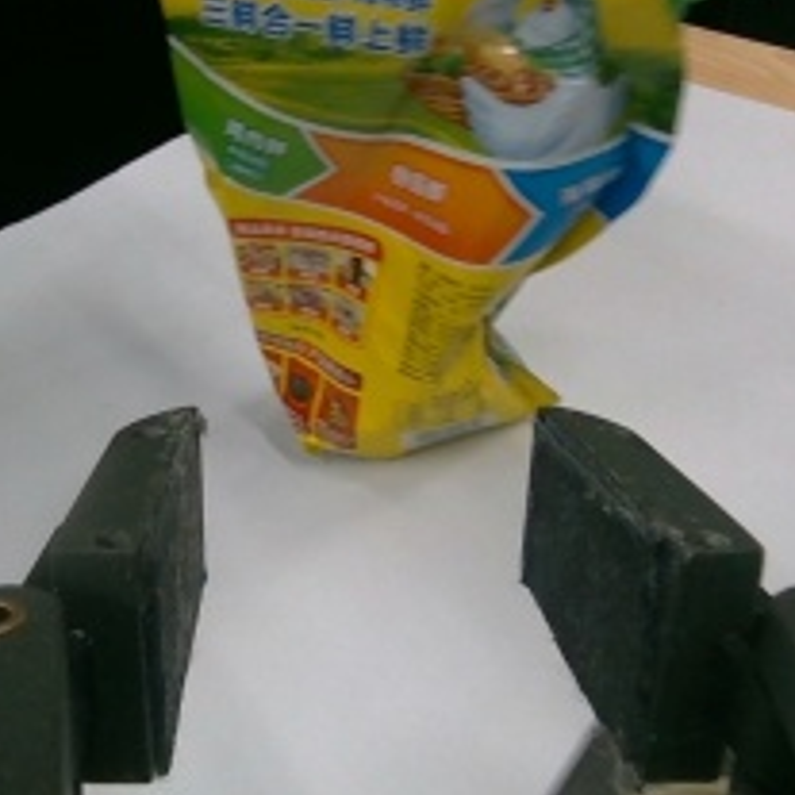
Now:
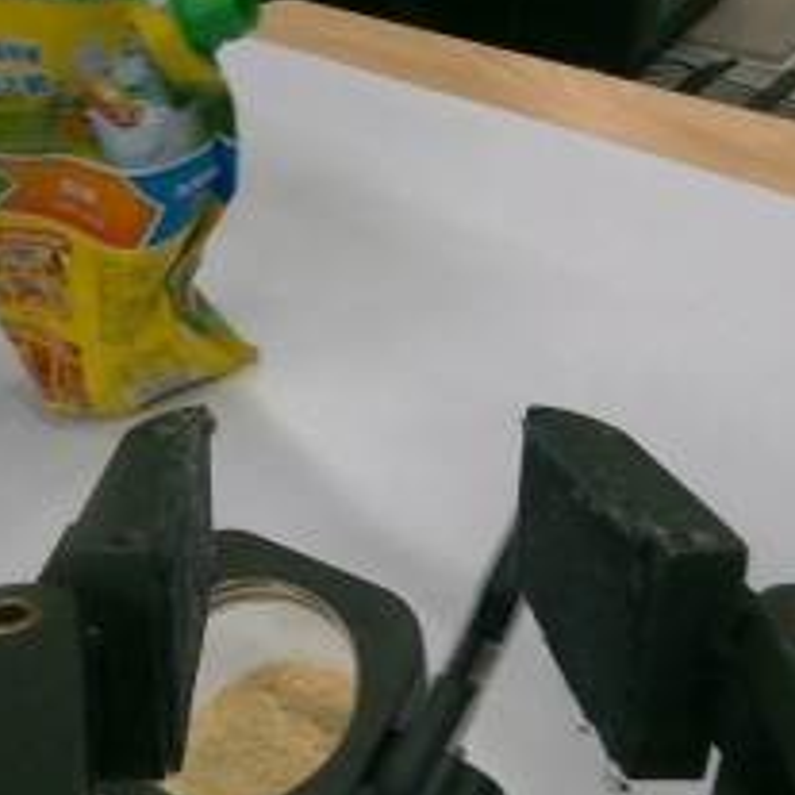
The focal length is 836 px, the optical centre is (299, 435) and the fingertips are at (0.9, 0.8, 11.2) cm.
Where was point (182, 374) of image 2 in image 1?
[474, 420]
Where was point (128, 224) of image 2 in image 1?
[484, 232]
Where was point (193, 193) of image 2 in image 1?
[579, 201]
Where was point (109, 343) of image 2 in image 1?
[410, 377]
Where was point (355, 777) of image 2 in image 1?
out of view
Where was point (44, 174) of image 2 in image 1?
[373, 159]
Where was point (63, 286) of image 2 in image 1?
[359, 300]
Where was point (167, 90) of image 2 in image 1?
[597, 57]
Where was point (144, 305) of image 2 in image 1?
[463, 335]
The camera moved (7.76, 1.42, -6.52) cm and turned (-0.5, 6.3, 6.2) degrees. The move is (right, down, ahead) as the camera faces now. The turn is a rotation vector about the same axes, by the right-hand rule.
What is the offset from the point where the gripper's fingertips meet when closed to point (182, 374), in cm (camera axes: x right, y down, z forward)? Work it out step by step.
Same point in image 1: (474, 420)
Lens distortion: small
Without the rotation = (474, 420) rotated by (0.5, -6.3, -6.2) degrees = (377, 399)
Parallax in x = 377 - 182 = 195 px
Pixels from centre = 377 - 299 = 78 px
Depth = (focal length * move right - pixels from centre * move ahead) / parallax = (836 * 7.76 - 78 * (-6.52)) / 195 = (6487.36 - (-508.56)) / 195 = 6995.92 / 195 = 35.9 cm
Right of the camera = (x - centre x) * depth / focal length = (182 - 299) * 35.9 / 836 = -5.0 cm
Down from the camera = (y - centre y) * depth / focal length = (374 - 435) * 35.9 / 836 = -2.6 cm
Offset = (right, down, depth) - fingertips = (-5.0, -2.6, 35.9) - (0.9, 0.8, 11.2) = (-5.9, -3.4, 24.7) cm
If I closed now, would that point be between the fingertips? no
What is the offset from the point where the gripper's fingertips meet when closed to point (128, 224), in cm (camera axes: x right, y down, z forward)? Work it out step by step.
Same point in image 1: (484, 232)
Lens distortion: small
Without the rotation = (484, 232) rotated by (0.5, -6.3, -6.2) degrees = (367, 214)
Parallax in x = 367 - 128 = 239 px
Pixels from centre = 367 - 299 = 68 px
Depth = (focal length * move right - pixels from centre * move ahead) / parallax = (836 * 7.76 - 68 * (-6.52)) / 239 = (6487.36 - (-443.36)) / 239 = 6930.72 / 239 = 29.0 cm
Right of the camera = (x - centre x) * depth / focal length = (128 - 299) * 29.0 / 836 = -5.9 cm
Down from the camera = (y - centre y) * depth / focal length = (224 - 435) * 29.0 / 836 = -7.3 cm
Offset = (right, down, depth) - fingertips = (-5.9, -7.3, 29.0) - (0.9, 0.8, 11.2) = (-6.8, -8.1, 17.8) cm
If I closed now, would that point be between the fingertips? no
